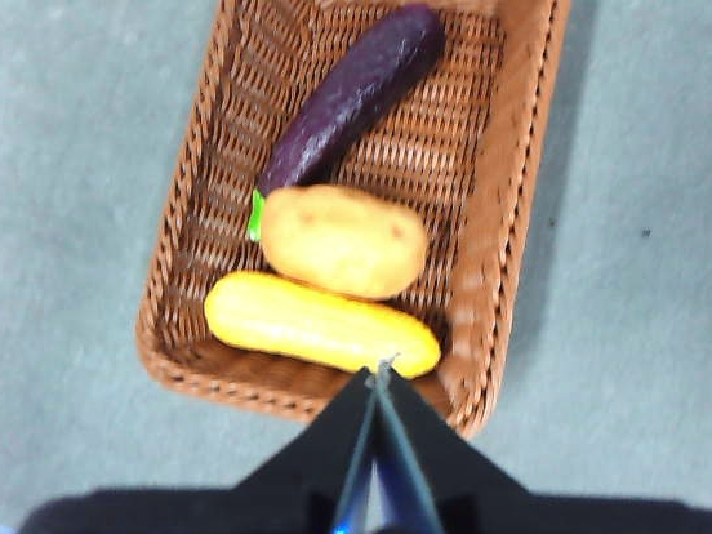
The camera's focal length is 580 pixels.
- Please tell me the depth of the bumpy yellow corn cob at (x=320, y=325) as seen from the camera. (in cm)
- 30.7 cm.
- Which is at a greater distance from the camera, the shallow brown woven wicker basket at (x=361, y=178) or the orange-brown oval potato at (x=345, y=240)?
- The shallow brown woven wicker basket.
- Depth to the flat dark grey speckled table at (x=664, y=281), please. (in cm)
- 32.9 cm.
